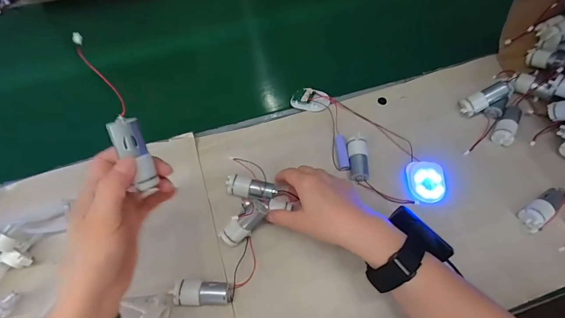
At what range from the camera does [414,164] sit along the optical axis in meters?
0.438

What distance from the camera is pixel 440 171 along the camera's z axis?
1.410 ft

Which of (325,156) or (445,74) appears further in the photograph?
(445,74)

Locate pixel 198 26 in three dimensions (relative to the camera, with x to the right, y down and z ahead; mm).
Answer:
(-196, -309, 757)

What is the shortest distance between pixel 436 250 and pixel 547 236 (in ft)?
0.568

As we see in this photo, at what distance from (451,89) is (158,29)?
0.636 metres

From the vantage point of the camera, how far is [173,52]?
2.545ft

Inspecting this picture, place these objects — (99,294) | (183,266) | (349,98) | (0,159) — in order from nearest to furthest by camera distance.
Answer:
1. (99,294)
2. (183,266)
3. (349,98)
4. (0,159)

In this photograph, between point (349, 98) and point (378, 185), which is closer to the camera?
point (378, 185)

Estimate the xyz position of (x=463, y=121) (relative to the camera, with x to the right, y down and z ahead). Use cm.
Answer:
(27.2, -5.6, 47.8)

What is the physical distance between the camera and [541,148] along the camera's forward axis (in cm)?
44.5

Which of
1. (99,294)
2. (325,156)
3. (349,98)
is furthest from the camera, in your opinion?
(349,98)

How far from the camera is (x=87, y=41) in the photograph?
71.9 centimetres

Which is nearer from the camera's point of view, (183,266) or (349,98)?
(183,266)

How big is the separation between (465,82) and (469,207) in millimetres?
214

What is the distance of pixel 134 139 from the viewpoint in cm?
26.3

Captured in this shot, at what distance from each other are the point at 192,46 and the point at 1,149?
53.1 cm

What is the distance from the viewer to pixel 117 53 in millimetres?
748

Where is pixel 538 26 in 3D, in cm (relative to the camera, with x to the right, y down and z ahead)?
(38.2, -19.8, 47.4)

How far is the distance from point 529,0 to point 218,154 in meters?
0.483

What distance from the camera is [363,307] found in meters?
0.361

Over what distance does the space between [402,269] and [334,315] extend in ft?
0.354

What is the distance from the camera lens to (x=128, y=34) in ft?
2.430
